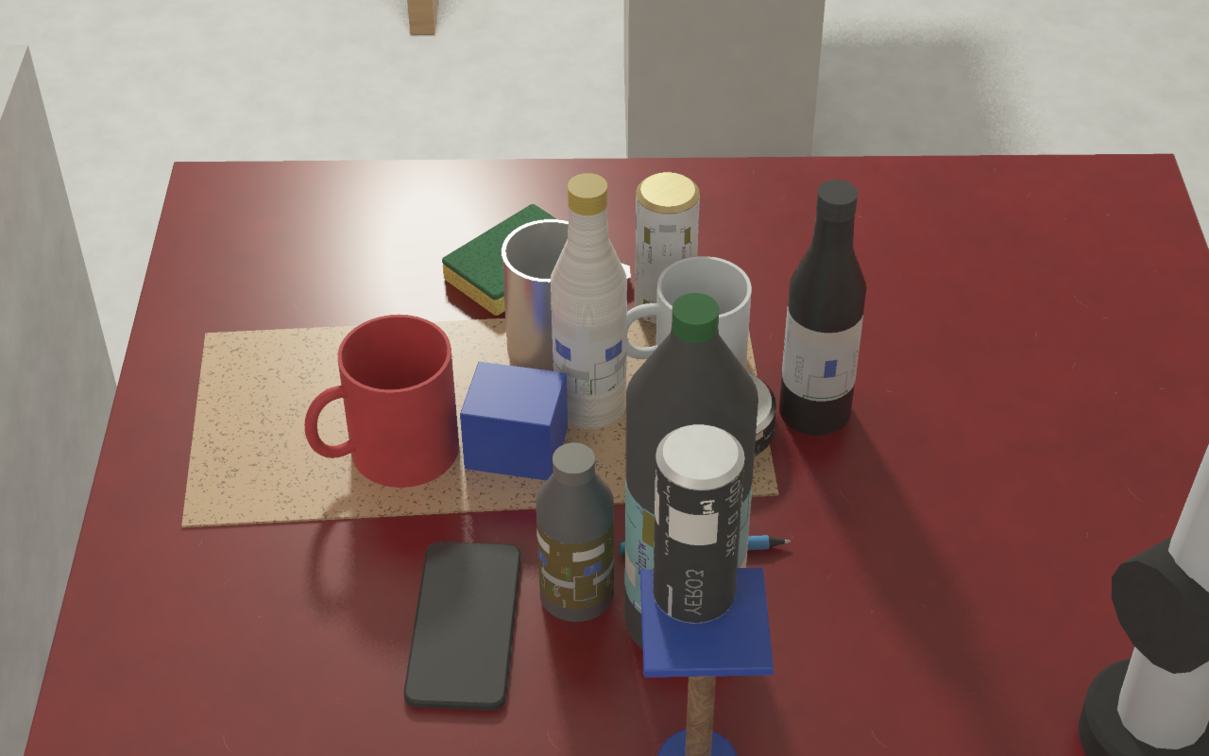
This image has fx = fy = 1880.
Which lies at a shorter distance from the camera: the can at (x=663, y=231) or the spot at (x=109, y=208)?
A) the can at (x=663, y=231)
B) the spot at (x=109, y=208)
A)
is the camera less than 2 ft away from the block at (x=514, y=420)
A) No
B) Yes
A)
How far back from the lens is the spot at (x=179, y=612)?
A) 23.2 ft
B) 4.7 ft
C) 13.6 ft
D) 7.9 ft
B)
